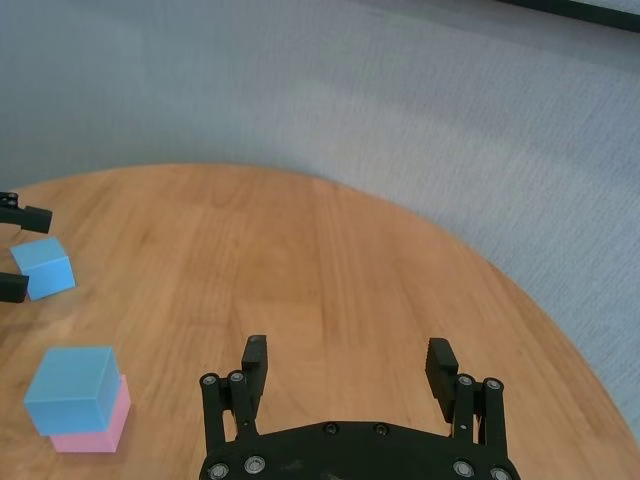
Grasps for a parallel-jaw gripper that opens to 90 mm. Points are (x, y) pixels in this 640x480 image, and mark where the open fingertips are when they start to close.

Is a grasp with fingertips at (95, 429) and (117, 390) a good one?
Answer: No

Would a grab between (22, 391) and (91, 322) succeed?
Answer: No

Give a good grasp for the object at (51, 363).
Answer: [[7, 415], [150, 403]]

